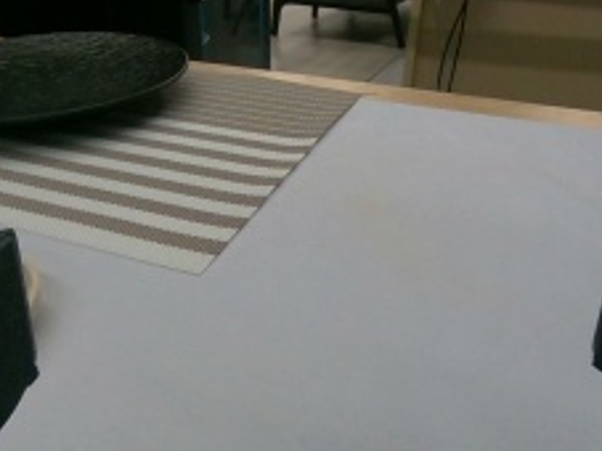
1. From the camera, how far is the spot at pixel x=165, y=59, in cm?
43.0 centimeters
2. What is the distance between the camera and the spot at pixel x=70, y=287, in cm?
23.0 centimeters
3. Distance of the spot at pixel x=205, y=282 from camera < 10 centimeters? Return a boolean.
false
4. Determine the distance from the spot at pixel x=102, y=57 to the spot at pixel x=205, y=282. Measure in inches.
11.6 inches
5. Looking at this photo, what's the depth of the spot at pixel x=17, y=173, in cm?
31.6 centimeters
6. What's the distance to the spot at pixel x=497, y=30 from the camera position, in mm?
1362 millimeters
